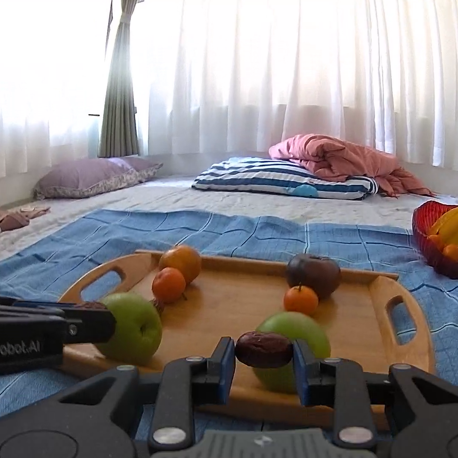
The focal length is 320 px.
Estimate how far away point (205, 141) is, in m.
1.670
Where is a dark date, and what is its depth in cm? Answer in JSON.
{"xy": [266, 350], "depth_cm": 13.9}
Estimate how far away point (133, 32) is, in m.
1.406
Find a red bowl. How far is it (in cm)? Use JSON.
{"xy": [428, 214], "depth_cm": 56.6}
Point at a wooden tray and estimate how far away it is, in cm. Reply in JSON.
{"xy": [235, 293], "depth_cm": 38.0}
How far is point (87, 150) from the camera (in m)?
1.470
